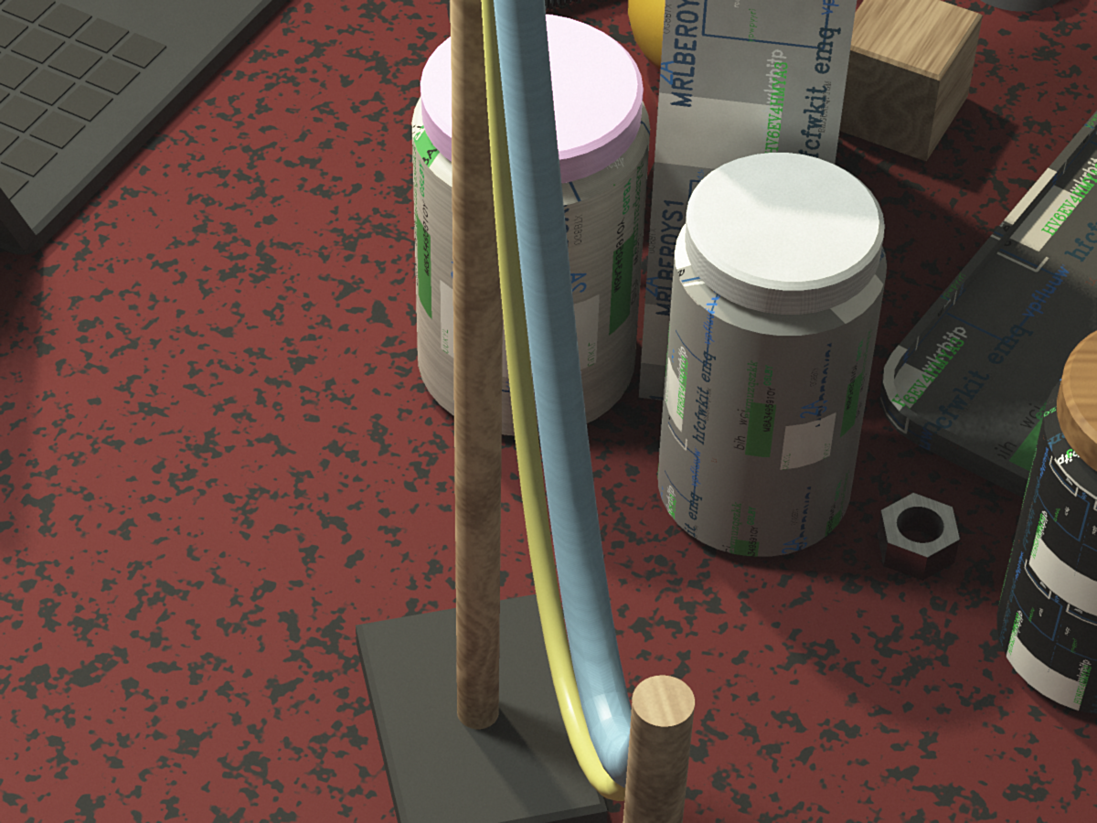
- camera to the nut at pixel [924, 521] distance pls
(in centimeters) Tell me briefly.
- Somewhere near 95.6 cm.
- I need to know: is point [840, 138] over 57 cm from the camera? Answer yes or no.
- yes
- Determine whether the block at pixel [908, 72] or point [488, 582] is closer to the camera. Answer in a sentence.
- I'd say point [488, 582].
